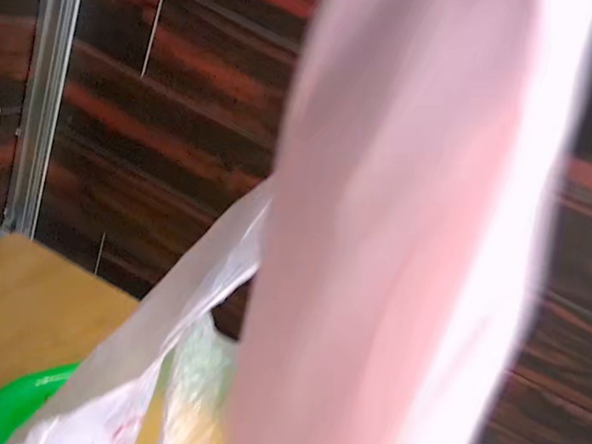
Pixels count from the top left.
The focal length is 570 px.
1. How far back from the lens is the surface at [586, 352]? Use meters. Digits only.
0.704
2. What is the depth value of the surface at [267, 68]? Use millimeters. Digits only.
731
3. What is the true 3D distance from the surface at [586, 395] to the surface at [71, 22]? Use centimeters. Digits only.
80.3
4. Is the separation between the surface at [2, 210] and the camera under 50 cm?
no
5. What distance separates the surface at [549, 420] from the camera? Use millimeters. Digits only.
735
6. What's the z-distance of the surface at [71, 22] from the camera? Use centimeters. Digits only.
78.9
